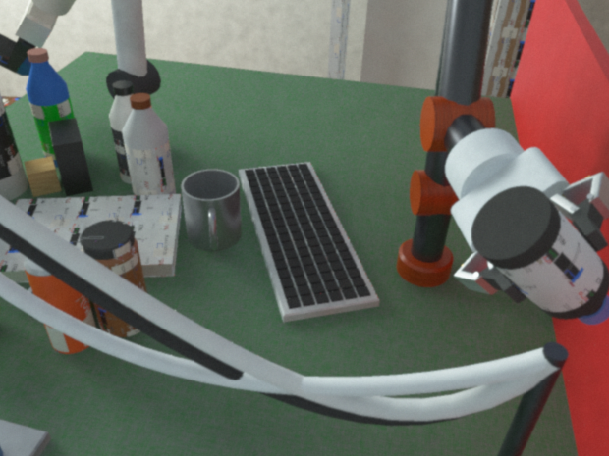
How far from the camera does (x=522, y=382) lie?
0.31 m

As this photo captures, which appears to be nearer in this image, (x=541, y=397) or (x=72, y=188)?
(x=541, y=397)

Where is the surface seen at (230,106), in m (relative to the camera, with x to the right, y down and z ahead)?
(-0.158, -0.259, 1.226)

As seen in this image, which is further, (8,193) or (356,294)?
(8,193)

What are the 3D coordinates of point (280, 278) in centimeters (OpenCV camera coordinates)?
(-3.3, 6.9, 78.2)

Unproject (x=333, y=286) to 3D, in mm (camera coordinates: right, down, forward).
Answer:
(39, 79, 770)

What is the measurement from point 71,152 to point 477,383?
0.77 metres

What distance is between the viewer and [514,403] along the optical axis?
65.1cm

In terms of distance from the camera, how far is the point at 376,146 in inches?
43.63

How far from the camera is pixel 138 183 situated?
0.91 m

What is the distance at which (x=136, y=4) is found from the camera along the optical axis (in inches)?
34.71

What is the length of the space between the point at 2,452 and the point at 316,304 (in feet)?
1.25

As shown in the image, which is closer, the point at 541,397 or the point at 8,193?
the point at 541,397

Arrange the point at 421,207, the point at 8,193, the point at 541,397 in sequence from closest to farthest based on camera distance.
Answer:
the point at 541,397 → the point at 421,207 → the point at 8,193

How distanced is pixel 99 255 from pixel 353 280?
329mm

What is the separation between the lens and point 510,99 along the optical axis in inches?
51.05

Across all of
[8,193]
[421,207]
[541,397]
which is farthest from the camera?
[8,193]

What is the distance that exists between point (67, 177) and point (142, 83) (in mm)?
198

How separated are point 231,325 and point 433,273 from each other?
27.8 centimetres

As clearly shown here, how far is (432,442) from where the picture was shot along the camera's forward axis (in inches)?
23.97

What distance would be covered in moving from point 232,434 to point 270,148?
23.87 inches

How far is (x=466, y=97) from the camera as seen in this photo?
23.11 inches

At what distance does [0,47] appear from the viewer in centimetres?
106.6
